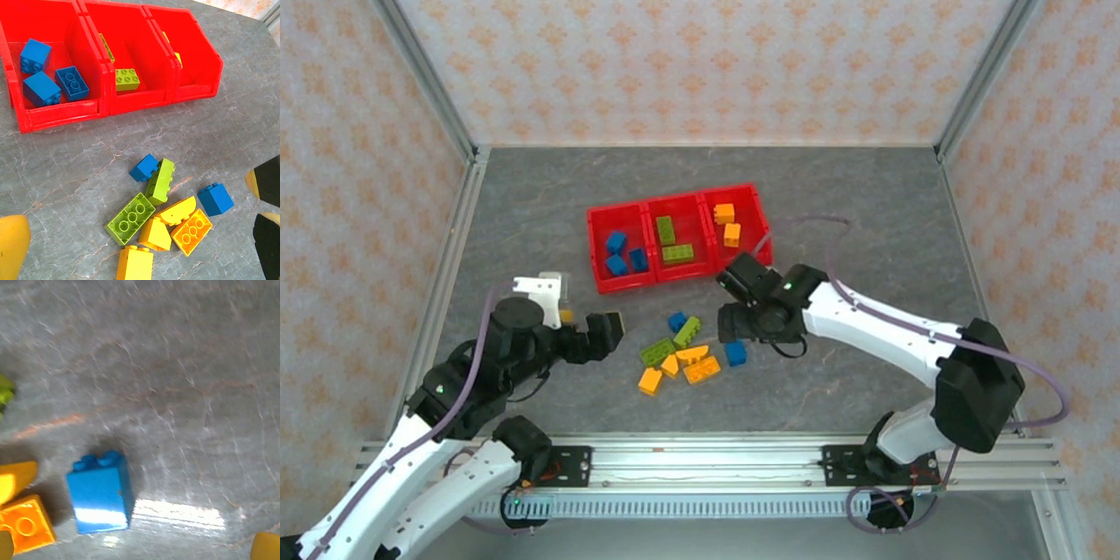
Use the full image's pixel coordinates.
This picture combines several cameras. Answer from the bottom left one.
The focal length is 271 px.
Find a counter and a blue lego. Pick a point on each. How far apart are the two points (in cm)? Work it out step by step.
Counter: at (219, 384), depth: about 16.8 cm
Blue lego: at (100, 501), depth: about 15.7 cm
Offset in the image plane: about 10.1 cm
Depth offset = 16.8 - 15.7 = 1.1 cm
Total distance = sqrt(offset in the image plane^2 + depth offset^2) = sqrt(10.1^2 + 1.1^2) = 10.2 cm
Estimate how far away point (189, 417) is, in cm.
17.4
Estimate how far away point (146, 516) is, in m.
0.189
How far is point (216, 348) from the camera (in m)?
0.164
